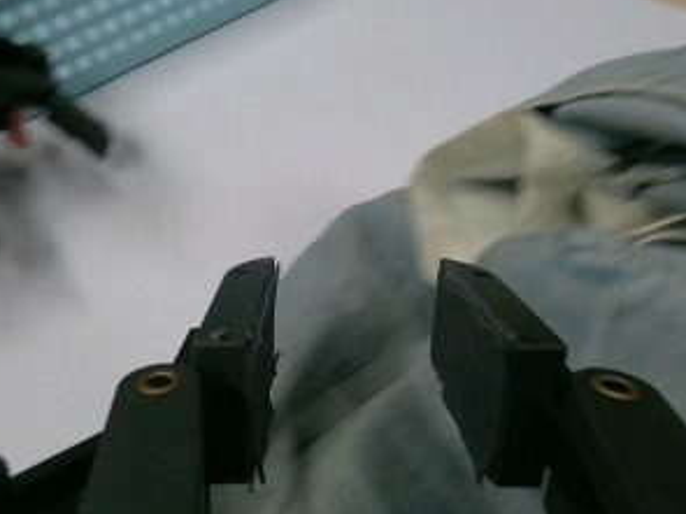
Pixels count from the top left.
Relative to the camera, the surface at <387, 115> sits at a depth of 0.32 meters.
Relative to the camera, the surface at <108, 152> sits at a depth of 0.33 meters.
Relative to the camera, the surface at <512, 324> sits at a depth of 0.08 meters.
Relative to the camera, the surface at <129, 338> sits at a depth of 0.24 meters.
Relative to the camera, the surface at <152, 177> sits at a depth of 0.31 meters.
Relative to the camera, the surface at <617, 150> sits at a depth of 0.22 meters.
